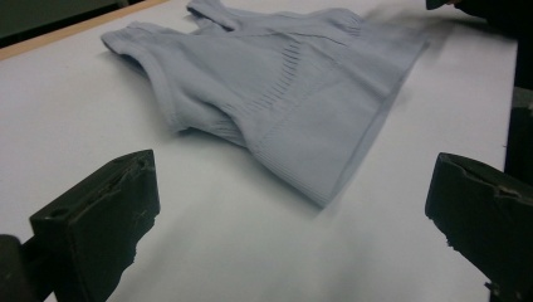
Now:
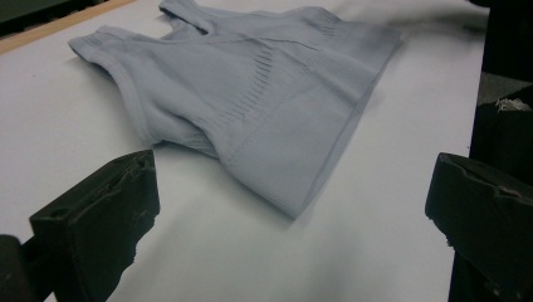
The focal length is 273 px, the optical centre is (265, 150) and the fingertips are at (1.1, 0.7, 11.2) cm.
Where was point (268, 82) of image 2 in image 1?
[295, 74]
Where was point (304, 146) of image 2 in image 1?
[332, 137]
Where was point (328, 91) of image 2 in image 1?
[356, 85]
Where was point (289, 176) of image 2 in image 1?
[318, 165]
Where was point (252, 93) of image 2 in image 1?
[279, 84]
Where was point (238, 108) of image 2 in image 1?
[266, 98]
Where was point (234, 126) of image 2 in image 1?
[262, 114]
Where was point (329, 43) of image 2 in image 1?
[355, 42]
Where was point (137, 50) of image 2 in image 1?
[167, 42]
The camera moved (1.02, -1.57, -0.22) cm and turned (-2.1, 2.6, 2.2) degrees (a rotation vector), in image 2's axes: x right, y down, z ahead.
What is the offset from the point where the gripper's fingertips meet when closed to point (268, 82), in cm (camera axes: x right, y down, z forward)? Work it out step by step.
In image 1: (295, 74)
Lens distortion: small
With the camera's turn undone = (295, 74) rotated by (2.1, -2.6, -2.2) degrees = (280, 63)
Parallax in y = 63 - 82 = -19 px
Pixels from centre = 63 - 150 = -87 px
Depth = (focal length * move down - pixels from centre * move ahead) / parallax = (273 * (-1.57) - (-87) * (-0.22)) / (-19) = (-428.61 - 19.14) / (-19) = -447.75 / (-19) = 23.6 cm
Right of the camera = (x - centre x) * depth / focal length = (268 - 265) * 23.6 / 273 = 0.3 cm
Down from the camera = (y - centre y) * depth / focal length = (82 - 150) * 23.6 / 273 = -5.9 cm
From the fingertips = (right, down, depth) - fingertips = (0.3, -5.9, 23.6) - (1.1, 0.7, 11.2) = (-0.8, -6.6, 12.4) cm
Between the fingers? no
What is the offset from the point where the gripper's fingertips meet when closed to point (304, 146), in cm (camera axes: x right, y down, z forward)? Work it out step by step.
In image 1: (332, 137)
Lens distortion: small
With the camera's turn undone = (332, 137) rotated by (2.1, -2.6, -2.2) degrees = (318, 125)
Parallax in y = 125 - 146 = -21 px
Pixels from centre = 125 - 150 = -25 px
Depth = (focal length * move down - pixels from centre * move ahead) / parallax = (273 * (-1.57) - (-25) * (-0.22)) / (-21) = (-428.61 - 5.5) / (-21) = -434.11 / (-21) = 20.7 cm
Right of the camera = (x - centre x) * depth / focal length = (304 - 265) * 20.7 / 273 = 3.0 cm
Down from the camera = (y - centre y) * depth / focal length = (146 - 150) * 20.7 / 273 = -0.3 cm
From the fingertips = (right, down, depth) - fingertips = (3.0, -0.3, 20.7) - (1.1, 0.7, 11.2) = (1.9, -1.0, 9.5) cm
Between the fingers? no
